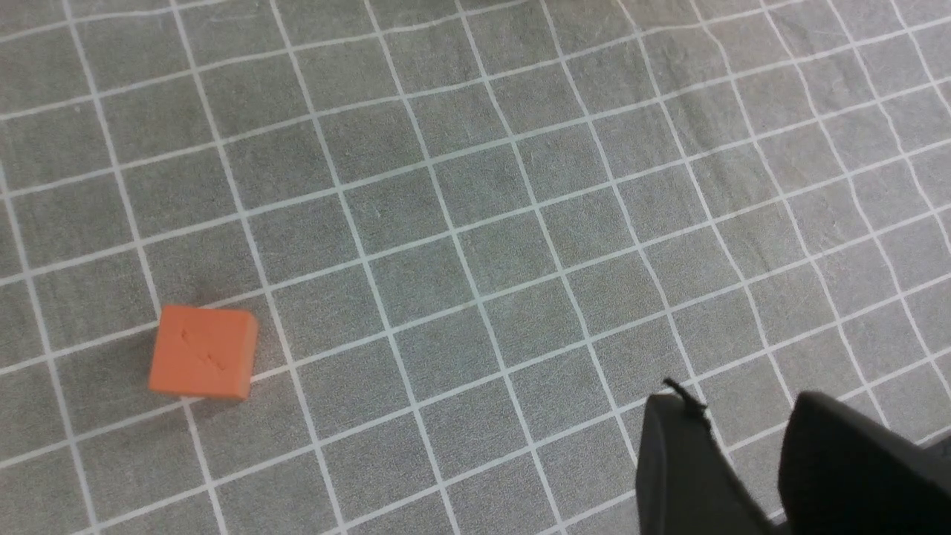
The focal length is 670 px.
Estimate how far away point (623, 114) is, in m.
0.391
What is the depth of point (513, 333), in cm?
34.5
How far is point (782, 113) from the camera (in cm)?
41.9
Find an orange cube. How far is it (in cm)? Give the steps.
Pixel: (202, 351)
Edges: (200, 397), (207, 308)
Size in pixels = sqrt((207 - 200)^2 + (397 - 308)^2) = 89 px
Physical size: about 3.7 cm
Depth = focal length * physical size / size in pixels = 670 * 3.7 / 89 = 27.9 cm
